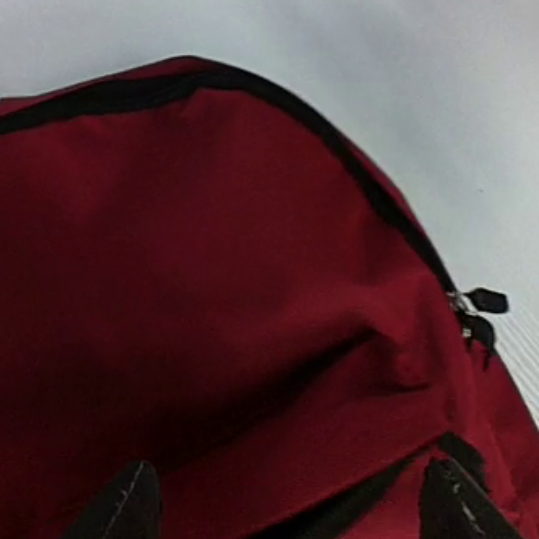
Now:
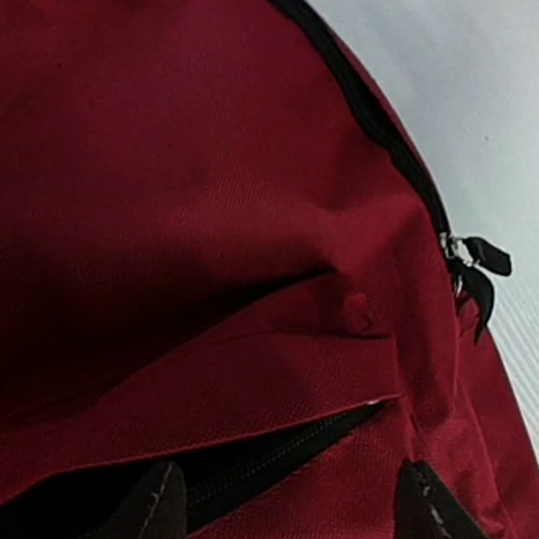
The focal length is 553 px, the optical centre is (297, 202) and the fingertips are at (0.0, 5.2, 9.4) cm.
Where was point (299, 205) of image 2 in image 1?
[341, 286]
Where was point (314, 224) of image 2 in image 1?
[354, 299]
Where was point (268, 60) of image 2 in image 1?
[297, 168]
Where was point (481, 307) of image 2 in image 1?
[486, 345]
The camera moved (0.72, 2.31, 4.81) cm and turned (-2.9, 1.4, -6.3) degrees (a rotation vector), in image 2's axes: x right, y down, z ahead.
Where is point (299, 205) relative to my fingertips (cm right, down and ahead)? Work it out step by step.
Same point in image 1: (341, 286)
Lens distortion: small
Without the rotation = (341, 286) rotated by (2.9, -1.4, 6.3) degrees = (319, 261)
Shift in y = 261 - 205 = 56 px
Pixels from centre = 261 - 202 = 59 px
Depth = (focal length * move down - pixels from centre * move ahead) / shift = (553 * 2.31 - 59 * 4.81) / 56 = (1277.43 - 283.79) / 56 = 993.64 / 56 = 17.7 cm
Right of the camera = (x - centre x) * depth / focal length = (299 - 297) * 17.7 / 553 = 0.1 cm
Down from the camera = (y - centre y) * depth / focal length = (205 - 202) * 17.7 / 553 = 0.1 cm
From the fingertips = (right, down, depth) - fingertips = (0.1, 0.1, 17.7) - (0.0, 5.2, 9.4) = (0.1, -5.1, 8.3) cm
Would the fingertips close on that exact spot? no
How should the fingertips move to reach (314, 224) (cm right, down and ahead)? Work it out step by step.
Same point in image 1: (354, 299)
Lens distortion: small
Without the rotation = (354, 299) rotated by (2.9, -1.4, 6.3) degrees = (331, 275)
Shift in y = 275 - 224 = 51 px
Pixels from centre = 275 - 202 = 73 px
Depth = (focal length * move down - pixels from centre * move ahead) / shift = (553 * 2.31 - 73 * 4.81) / 51 = (1277.43 - 351.13) / 51 = 926.3 / 51 = 18.2 cm
Right of the camera = (x - centre x) * depth / focal length = (314 - 297) * 18.2 / 553 = 0.6 cm
Down from the camera = (y - centre y) * depth / focal length = (224 - 202) * 18.2 / 553 = 0.7 cm
From the fingertips = (right, down, depth) - fingertips = (0.6, 0.7, 18.2) - (0.0, 5.2, 9.4) = (0.6, -4.5, 8.8) cm
Would the fingertips close on that exact spot? no
